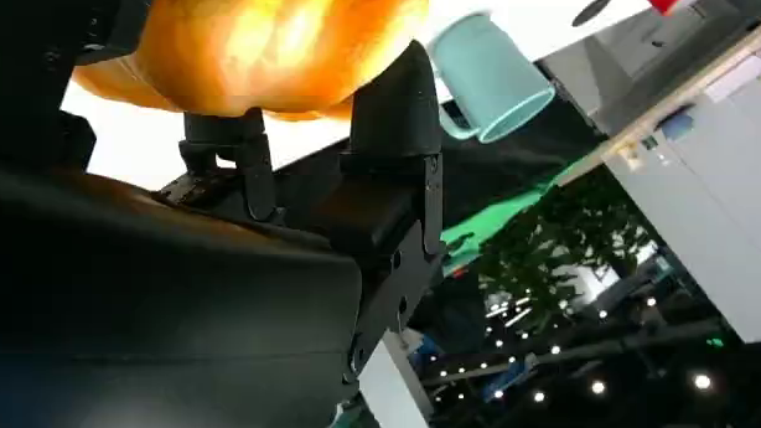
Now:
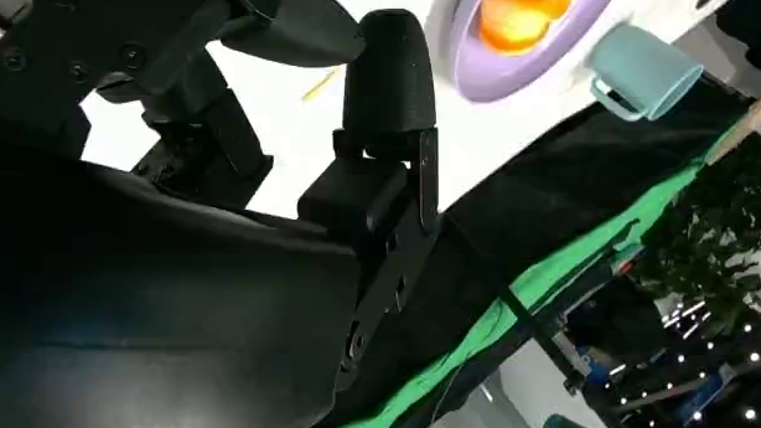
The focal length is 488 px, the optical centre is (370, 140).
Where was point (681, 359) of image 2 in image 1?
[498, 343]
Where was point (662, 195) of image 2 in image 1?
[498, 215]
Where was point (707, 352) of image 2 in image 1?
[520, 342]
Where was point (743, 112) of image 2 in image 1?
[595, 146]
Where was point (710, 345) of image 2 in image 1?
[525, 335]
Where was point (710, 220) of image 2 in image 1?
[549, 233]
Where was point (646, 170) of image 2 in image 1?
[490, 186]
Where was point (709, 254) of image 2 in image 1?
[541, 263]
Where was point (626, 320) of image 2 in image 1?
[455, 312]
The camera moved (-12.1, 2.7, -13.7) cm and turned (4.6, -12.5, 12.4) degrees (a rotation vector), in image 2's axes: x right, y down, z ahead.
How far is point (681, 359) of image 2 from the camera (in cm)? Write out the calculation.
Match in image 1: (498, 343)
Lens distortion: small
With the camera's turn undone = (498, 343) rotated by (-4.6, 12.5, -12.4) degrees = (681, 364)
Disparity in y = 364 - 359 = 5 px, too small to triangulate
Depth ~ 528.6 cm
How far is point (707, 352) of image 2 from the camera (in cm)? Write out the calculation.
Match in image 1: (520, 342)
Lens distortion: small
With the camera's turn undone = (520, 342) rotated by (-4.6, 12.5, -12.4) degrees = (708, 360)
Disparity in y = 360 - 352 = 8 px, too small to triangulate
Depth ~ 516.7 cm
